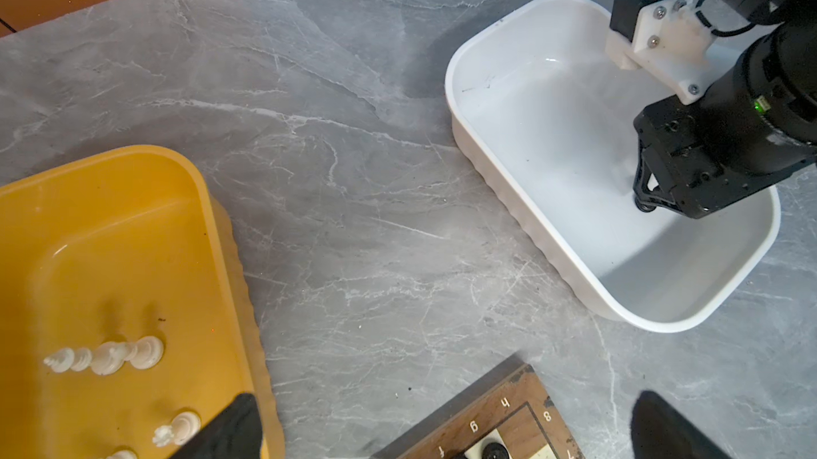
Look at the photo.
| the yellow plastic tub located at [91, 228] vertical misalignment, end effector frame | Down by 6.4 cm |
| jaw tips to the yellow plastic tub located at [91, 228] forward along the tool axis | 19.1 cm |
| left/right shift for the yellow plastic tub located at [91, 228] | Left by 26.6 cm |
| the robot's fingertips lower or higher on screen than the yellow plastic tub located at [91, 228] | Lower |
